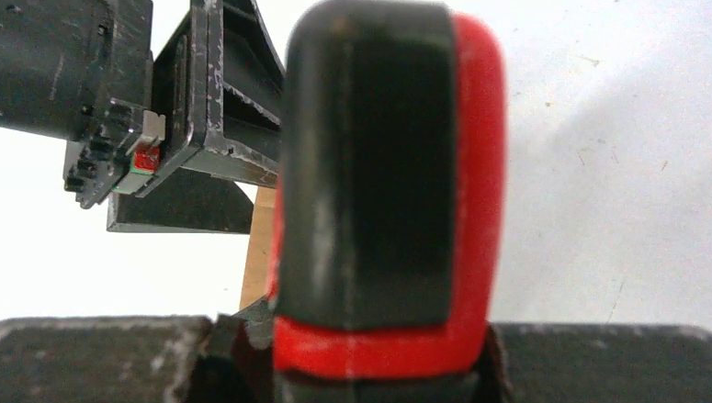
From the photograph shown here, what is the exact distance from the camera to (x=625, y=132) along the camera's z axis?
1.111 ft

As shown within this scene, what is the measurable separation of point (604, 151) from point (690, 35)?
0.565 ft

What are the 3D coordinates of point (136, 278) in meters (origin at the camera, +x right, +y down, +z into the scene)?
(-0.170, 0.060, 0.305)

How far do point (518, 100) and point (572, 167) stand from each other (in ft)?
0.26

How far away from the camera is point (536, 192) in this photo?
1.046 feet

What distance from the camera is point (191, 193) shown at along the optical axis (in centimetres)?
21.2

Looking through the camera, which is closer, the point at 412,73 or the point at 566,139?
the point at 412,73

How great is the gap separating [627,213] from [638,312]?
78 mm

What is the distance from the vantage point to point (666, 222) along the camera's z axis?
0.994ft

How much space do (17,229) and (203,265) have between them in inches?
6.60

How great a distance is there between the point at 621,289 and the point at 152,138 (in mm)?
313

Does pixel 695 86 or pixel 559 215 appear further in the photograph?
pixel 695 86

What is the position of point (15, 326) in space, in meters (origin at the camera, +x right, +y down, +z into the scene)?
(-0.035, 0.013, 0.040)

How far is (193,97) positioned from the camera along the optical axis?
12.2 cm

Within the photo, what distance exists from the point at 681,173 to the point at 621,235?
8.2cm

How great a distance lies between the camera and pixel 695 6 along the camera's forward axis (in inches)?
15.59

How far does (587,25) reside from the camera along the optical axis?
393mm

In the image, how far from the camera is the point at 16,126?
135 mm

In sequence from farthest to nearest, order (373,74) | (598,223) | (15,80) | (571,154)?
(571,154) → (598,223) → (15,80) → (373,74)

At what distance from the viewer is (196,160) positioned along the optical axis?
0.13 m

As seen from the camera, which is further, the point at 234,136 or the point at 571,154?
the point at 571,154

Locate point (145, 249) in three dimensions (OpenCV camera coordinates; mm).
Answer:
(-168, 38, 315)

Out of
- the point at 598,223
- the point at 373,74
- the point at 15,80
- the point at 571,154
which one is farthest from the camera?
the point at 571,154
